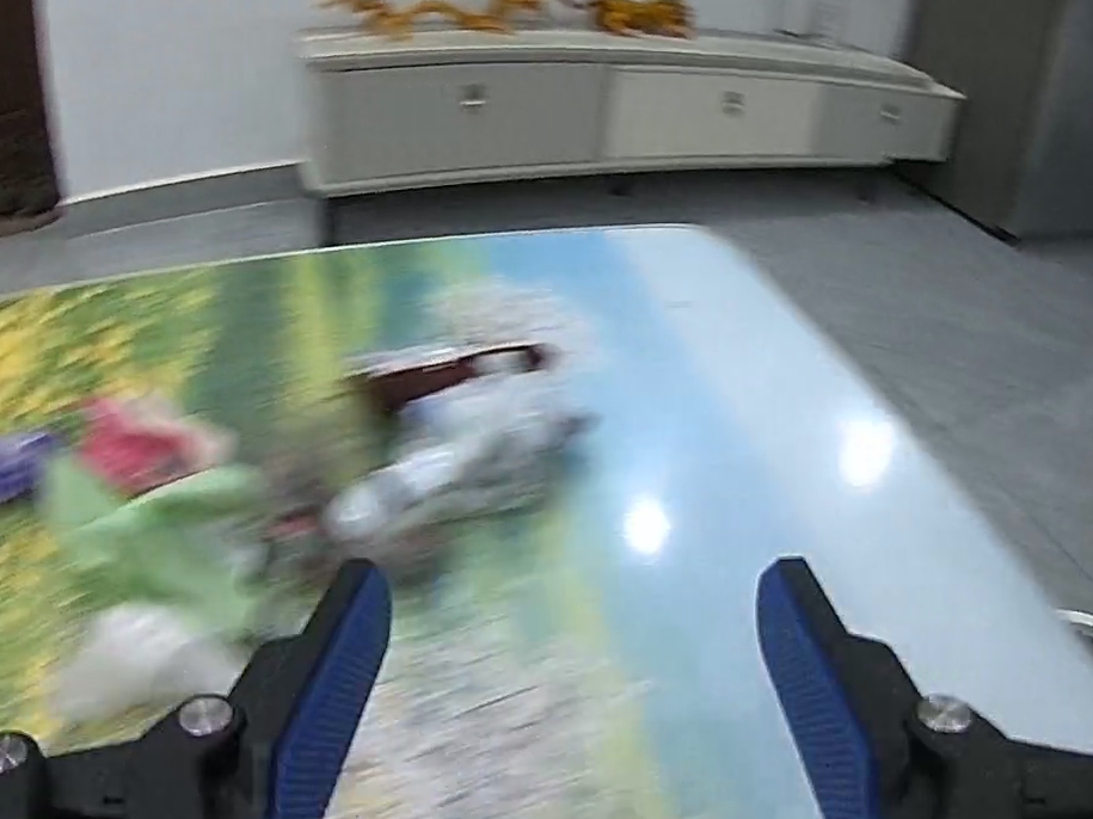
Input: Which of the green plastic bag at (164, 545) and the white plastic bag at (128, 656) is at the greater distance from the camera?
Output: green plastic bag
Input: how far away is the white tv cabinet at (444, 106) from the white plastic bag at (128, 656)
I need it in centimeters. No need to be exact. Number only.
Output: 135
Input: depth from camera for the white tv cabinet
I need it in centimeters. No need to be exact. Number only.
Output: 138
